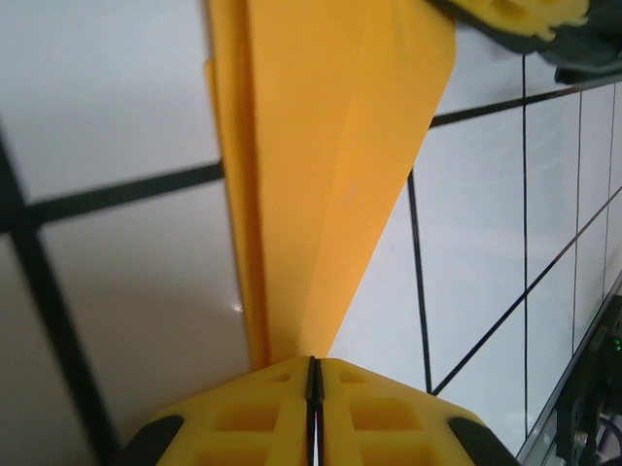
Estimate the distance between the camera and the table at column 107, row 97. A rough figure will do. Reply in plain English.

That's 0.06 meters.

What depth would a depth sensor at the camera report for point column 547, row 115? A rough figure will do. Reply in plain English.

Point column 547, row 115 sits about 0.20 meters away.

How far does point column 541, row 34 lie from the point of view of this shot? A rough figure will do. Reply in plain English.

Around 0.10 meters.

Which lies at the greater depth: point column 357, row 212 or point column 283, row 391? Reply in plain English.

Point column 357, row 212 is farther.

